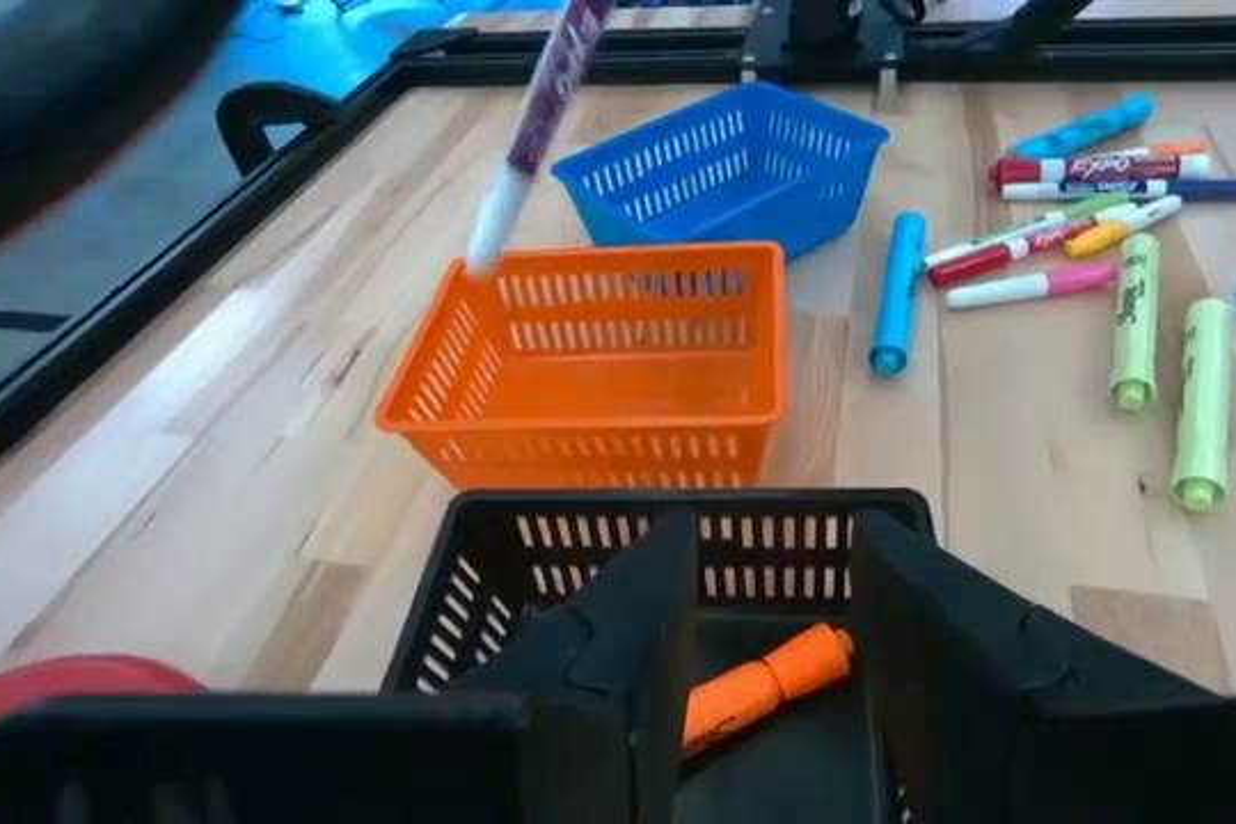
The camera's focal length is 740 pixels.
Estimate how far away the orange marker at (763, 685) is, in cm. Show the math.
Real size: about 1.6 cm
Opposite edges: (751, 661), (776, 710)
Size in the image = sqrt((776 - 751)^2 + (710 - 661)^2) = 55 px
Depth = focal length * real size / size in the image = 740 * 1.6 / 55 = 21.5 cm
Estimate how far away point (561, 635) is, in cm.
6.8
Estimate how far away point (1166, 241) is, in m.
0.401
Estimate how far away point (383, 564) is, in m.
0.296
